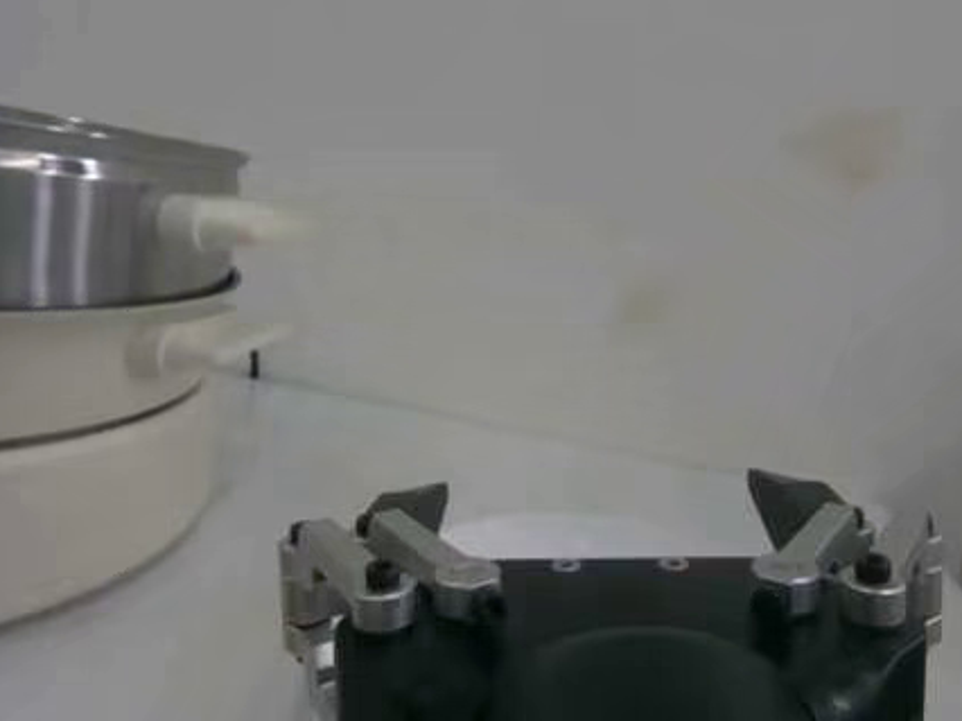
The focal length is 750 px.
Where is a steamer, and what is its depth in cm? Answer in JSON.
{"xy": [12, 355], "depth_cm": 29.4}
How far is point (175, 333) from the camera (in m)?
0.34
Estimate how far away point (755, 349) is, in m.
0.70
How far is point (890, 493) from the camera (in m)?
0.71
